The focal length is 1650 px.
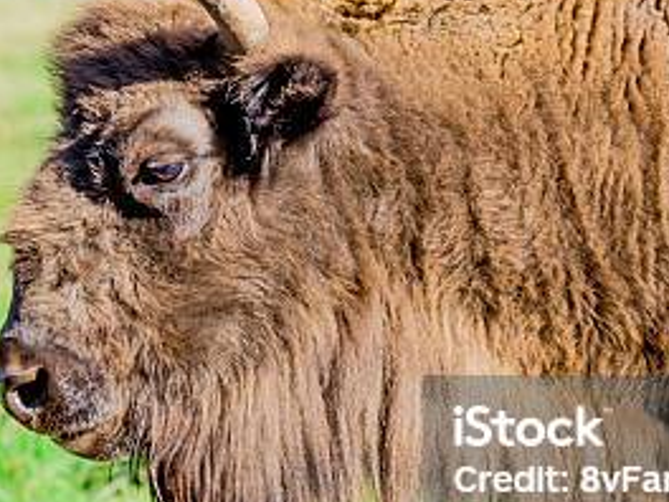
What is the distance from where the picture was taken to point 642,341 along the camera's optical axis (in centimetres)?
341

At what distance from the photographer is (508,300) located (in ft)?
11.2

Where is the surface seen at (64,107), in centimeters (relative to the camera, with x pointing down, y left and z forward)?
(-30, 56, 342)

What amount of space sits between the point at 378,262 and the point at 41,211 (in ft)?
2.30

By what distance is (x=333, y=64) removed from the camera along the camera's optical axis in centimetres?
330

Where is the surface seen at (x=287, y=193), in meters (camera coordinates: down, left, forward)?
(-0.12, 0.10, 3.37)

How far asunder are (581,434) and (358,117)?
0.83m

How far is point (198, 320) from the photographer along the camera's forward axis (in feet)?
11.1

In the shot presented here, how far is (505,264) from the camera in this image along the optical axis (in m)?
3.40

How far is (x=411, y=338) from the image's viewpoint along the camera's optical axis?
348 cm

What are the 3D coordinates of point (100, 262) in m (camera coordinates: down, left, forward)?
(0.02, 0.47, 3.28)

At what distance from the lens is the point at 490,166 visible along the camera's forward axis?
336 cm

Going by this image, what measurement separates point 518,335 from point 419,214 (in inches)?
13.1

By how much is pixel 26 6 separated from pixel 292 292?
20912 millimetres

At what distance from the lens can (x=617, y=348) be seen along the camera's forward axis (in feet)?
11.3

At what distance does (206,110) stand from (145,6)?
0.91 ft

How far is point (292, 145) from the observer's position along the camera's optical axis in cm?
335

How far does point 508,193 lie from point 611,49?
0.36 m
